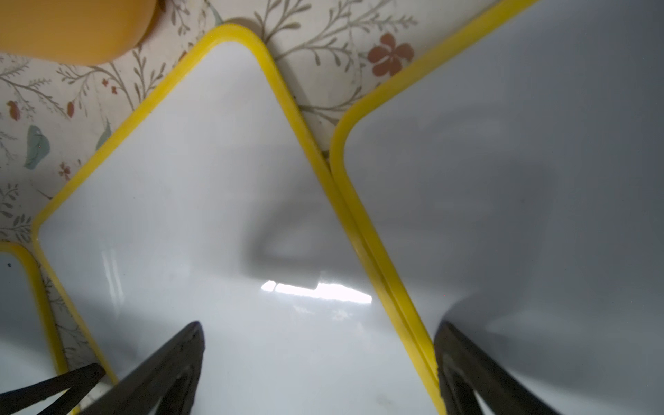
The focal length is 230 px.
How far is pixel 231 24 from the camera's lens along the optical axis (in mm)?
99

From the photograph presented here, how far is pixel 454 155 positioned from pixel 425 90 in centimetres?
2.5

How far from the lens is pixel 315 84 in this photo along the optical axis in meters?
0.096

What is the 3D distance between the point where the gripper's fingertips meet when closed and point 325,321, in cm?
2.2

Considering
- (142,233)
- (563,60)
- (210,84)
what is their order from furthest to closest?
(142,233) > (210,84) > (563,60)

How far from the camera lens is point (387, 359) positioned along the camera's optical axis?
111 millimetres

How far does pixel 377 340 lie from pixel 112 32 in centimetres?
16.4

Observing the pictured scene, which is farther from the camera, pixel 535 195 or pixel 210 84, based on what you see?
pixel 210 84

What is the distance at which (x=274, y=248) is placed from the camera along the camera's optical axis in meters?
0.116

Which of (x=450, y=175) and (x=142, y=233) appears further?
(x=142, y=233)

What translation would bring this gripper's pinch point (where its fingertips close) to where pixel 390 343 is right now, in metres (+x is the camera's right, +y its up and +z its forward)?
(0.032, -0.010, 0.014)

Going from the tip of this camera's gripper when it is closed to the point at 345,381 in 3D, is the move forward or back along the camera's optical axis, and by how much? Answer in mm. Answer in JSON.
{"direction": "forward", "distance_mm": 25}

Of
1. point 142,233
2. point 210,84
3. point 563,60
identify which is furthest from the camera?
point 142,233

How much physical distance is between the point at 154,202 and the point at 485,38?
0.545 ft

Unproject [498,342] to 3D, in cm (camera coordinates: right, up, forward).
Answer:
(7.3, -5.4, 9.6)

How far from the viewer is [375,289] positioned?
10.6 cm

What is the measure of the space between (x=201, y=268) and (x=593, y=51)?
0.180m

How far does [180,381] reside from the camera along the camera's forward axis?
0.082 metres

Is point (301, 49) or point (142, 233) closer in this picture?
point (301, 49)

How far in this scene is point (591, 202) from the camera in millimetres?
79

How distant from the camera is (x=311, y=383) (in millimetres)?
126

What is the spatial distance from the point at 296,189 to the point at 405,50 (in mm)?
66

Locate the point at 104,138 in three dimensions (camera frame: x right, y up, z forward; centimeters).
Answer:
(-12.3, 3.5, 13.2)

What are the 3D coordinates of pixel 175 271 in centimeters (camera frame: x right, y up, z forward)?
(-8.6, -3.8, 13.7)

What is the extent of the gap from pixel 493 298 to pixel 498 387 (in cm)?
3.8

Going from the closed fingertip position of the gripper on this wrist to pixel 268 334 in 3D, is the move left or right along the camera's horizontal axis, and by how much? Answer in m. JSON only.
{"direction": "left", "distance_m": 0.030}

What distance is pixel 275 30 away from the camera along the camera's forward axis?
0.096 meters
